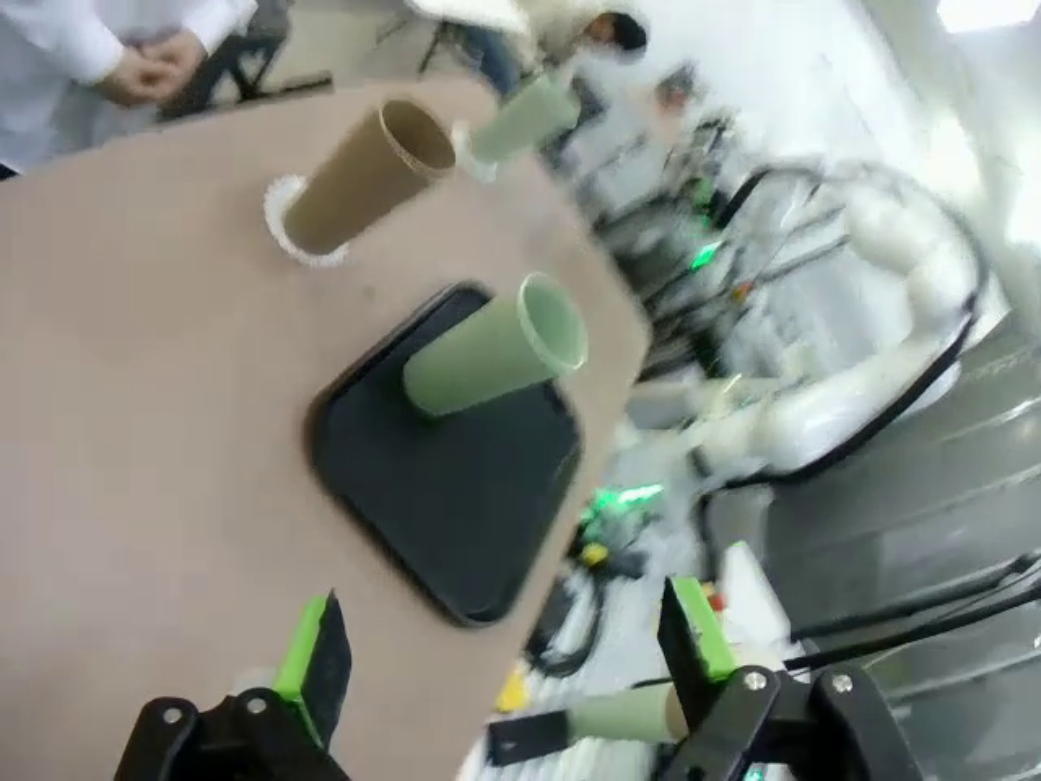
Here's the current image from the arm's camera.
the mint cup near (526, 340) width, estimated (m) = 0.072
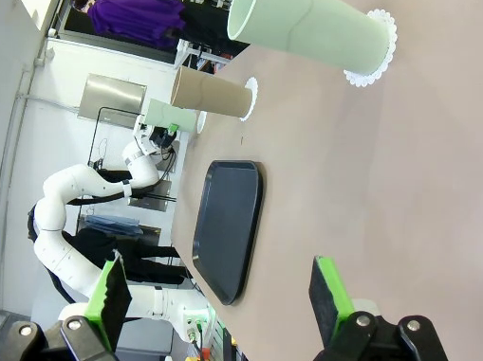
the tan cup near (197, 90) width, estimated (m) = 0.071
